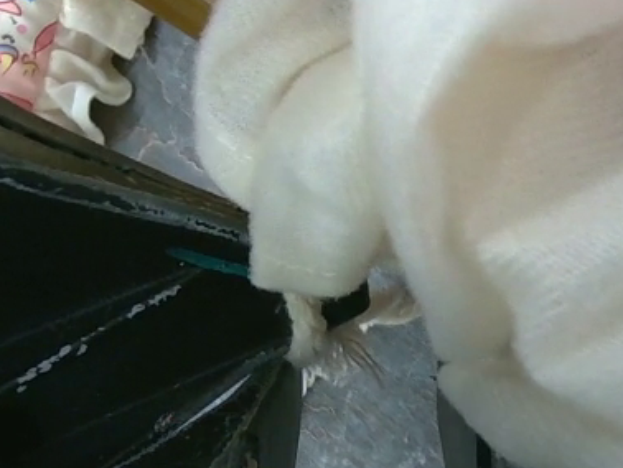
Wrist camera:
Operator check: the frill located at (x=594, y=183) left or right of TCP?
right

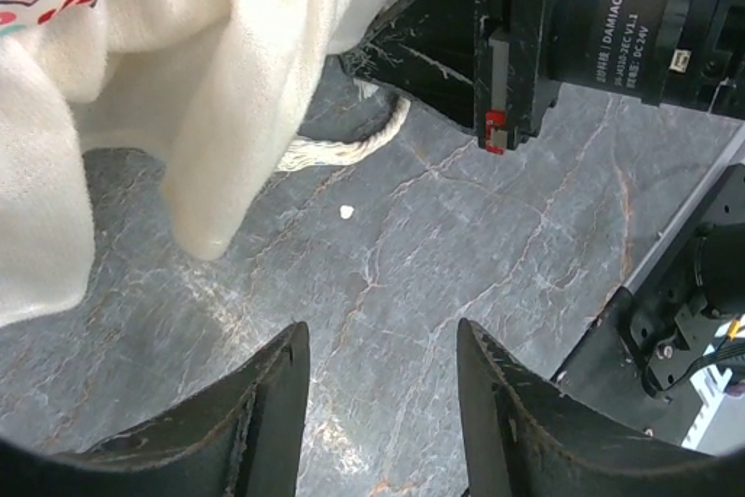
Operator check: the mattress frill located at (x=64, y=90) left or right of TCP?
left

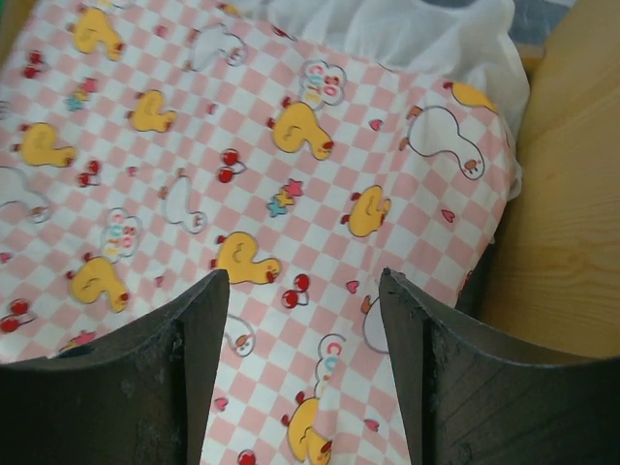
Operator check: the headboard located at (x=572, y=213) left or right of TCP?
right

